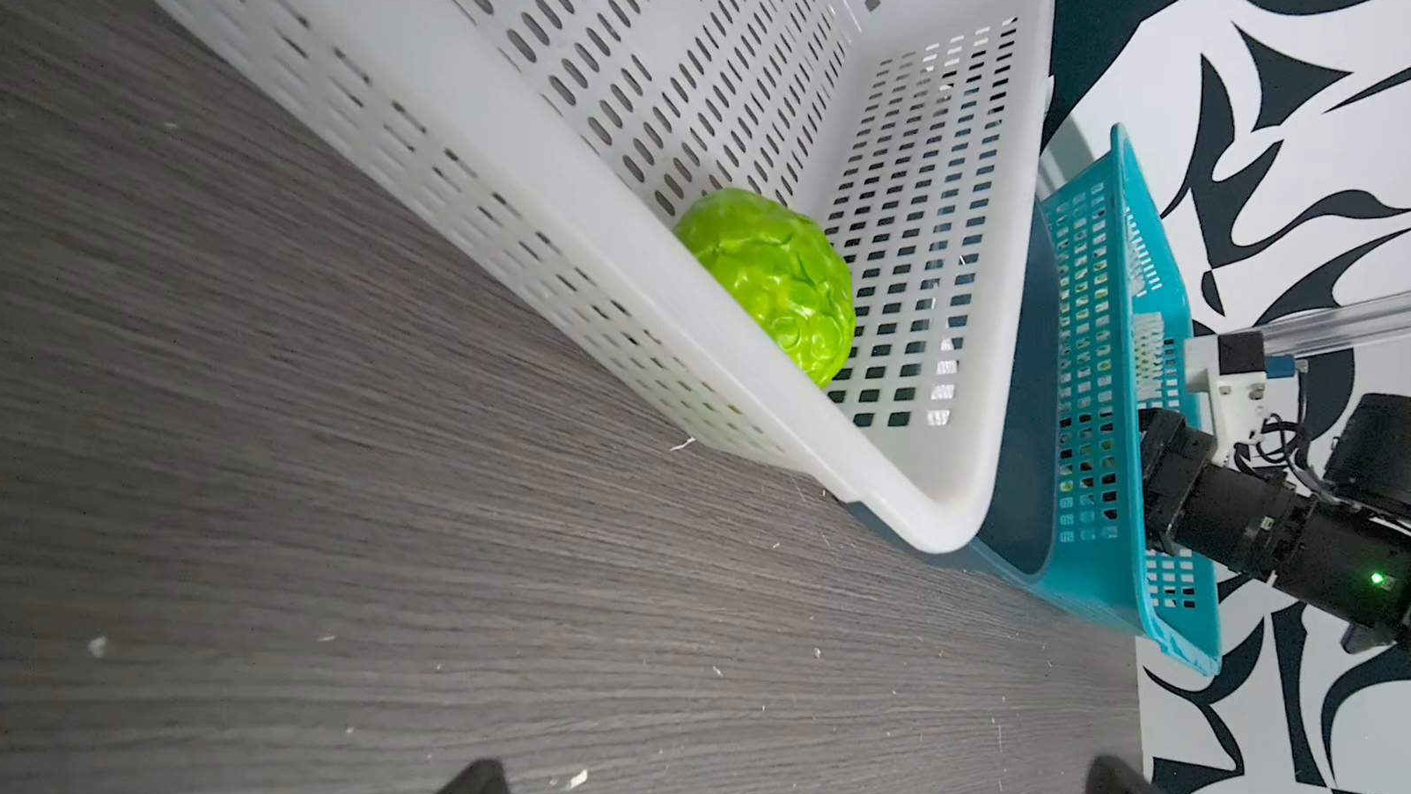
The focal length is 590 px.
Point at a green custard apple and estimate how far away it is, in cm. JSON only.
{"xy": [772, 257], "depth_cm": 18.1}
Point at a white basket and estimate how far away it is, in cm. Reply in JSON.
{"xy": [831, 74], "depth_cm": 33.1}
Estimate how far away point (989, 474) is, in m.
0.188
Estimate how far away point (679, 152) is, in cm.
24.2
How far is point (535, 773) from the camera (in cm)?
17.5
